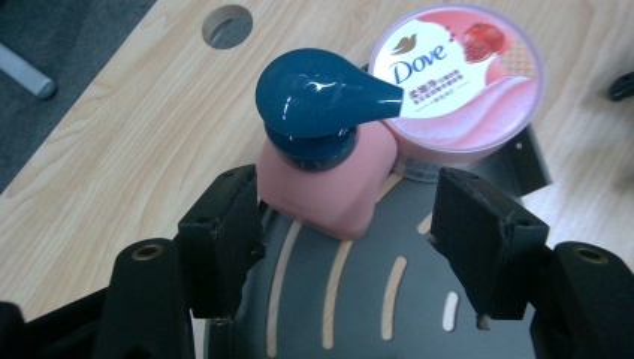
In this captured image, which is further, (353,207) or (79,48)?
(79,48)

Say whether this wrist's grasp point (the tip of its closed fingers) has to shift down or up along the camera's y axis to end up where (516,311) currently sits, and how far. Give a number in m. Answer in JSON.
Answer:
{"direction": "down", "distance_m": 0.024}

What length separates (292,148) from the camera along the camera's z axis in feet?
0.400

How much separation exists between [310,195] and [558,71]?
0.234 m

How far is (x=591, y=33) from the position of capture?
0.254 m

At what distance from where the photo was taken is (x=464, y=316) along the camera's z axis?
0.214 metres

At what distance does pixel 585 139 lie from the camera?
23.4 cm

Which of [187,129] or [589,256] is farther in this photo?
[187,129]

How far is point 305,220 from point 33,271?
0.248m

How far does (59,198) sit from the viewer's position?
278 millimetres

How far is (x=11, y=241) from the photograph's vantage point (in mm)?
273

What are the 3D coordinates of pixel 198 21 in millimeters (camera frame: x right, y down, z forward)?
(-113, -150, 307)

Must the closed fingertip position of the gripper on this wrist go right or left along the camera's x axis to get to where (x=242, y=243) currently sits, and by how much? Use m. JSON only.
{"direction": "left", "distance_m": 0.029}

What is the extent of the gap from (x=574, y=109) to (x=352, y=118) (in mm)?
228

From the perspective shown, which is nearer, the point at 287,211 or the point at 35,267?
the point at 287,211

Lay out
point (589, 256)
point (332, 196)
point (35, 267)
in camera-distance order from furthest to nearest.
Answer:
point (35, 267) → point (332, 196) → point (589, 256)

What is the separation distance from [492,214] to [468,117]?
117mm

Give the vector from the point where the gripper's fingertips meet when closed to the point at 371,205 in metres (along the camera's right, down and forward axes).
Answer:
(0.019, 0.006, 0.055)

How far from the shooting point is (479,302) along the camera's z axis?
81mm

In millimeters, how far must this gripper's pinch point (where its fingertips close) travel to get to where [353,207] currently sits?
45

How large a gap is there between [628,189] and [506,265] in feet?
0.750

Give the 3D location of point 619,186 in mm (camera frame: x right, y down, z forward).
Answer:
(210, 5, 224)

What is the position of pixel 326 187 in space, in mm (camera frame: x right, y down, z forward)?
(4, 4, 145)

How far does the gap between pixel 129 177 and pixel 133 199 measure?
0.82 inches

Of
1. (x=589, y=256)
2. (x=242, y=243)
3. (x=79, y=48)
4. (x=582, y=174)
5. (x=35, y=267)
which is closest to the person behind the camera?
(x=589, y=256)

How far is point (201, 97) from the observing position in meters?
0.285

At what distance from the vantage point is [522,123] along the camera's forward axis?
171 mm
